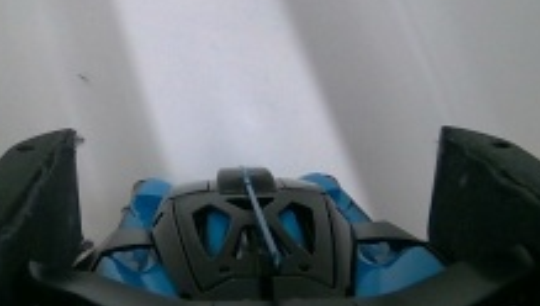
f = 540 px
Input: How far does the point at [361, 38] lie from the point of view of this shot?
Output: approximately 24.0 centimetres
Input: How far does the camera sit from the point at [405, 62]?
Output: approximately 24.1 centimetres
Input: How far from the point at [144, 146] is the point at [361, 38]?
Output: approximately 10.6 centimetres
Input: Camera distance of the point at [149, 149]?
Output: approximately 21.9 centimetres
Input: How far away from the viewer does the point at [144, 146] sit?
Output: approximately 21.8 centimetres
